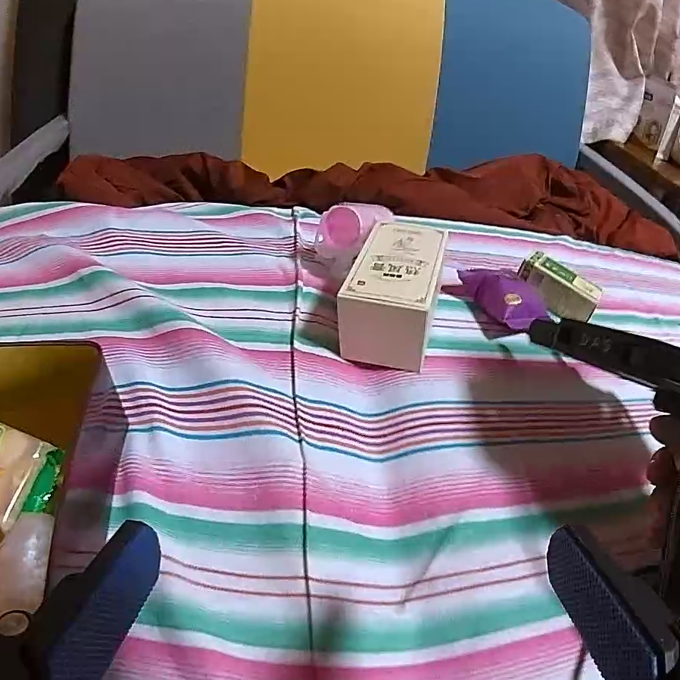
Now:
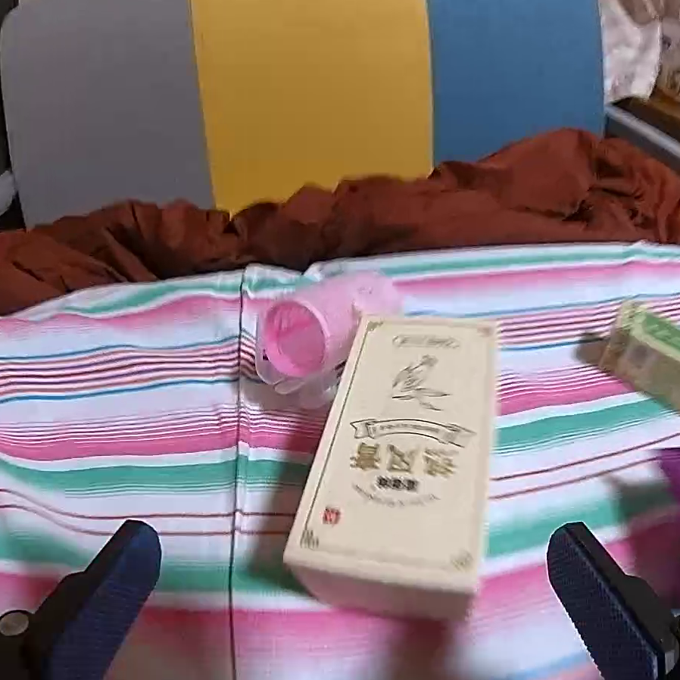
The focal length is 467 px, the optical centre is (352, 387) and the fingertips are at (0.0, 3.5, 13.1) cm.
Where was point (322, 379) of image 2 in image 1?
[351, 250]
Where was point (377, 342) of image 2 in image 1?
[384, 231]
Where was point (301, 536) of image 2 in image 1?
[347, 290]
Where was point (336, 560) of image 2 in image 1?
[363, 295]
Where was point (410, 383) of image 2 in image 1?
[401, 245]
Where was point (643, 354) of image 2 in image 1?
[539, 278]
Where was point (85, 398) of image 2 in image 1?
[187, 257]
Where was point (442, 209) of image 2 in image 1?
[428, 192]
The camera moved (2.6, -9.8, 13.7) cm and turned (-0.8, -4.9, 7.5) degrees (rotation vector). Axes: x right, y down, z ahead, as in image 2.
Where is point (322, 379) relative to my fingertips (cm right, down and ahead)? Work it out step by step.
Match in image 1: (351, 250)
Lens distortion: small
Without the rotation = (351, 250) rotated by (0.8, 4.9, -7.5) degrees = (373, 241)
Parallax in y = 241 - 379 = -138 px
Pixels from centre = 241 - 387 = -146 px
Depth = (focal length * move down - pixels from centre * move ahead) / parallax = (467 * (-9.8) - (-146) * 13.7) / (-138) = (-4576.6 - (-2000.2)) / (-138) = -2576.4 / (-138) = 18.7 cm
Right of the camera = (x - centre x) * depth / focal length = (322 - 352) * 18.7 / 467 = -1.2 cm
Down from the camera = (y - centre y) * depth / focal length = (379 - 387) * 18.7 / 467 = -0.3 cm
Offset = (right, down, depth) - fingertips = (-1.2, -0.3, 18.7) - (0.0, 3.5, 13.1) = (-1.2, -3.8, 5.6) cm
Between the fingers? no
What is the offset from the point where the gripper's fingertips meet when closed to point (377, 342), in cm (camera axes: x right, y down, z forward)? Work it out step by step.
Match in image 1: (384, 231)
Lens distortion: too large to triangulate
Depth by eye ~ 15.9 cm
Right of the camera = (x - centre x) * depth / focal length = (377 - 352) * 15.9 / 467 = 0.9 cm
Down from the camera = (y - centre y) * depth / focal length = (342 - 387) * 15.9 / 467 = -1.5 cm
Offset = (right, down, depth) - fingertips = (0.9, -1.5, 15.9) - (0.0, 3.5, 13.1) = (0.9, -5.0, 2.8) cm
Between the fingers? no
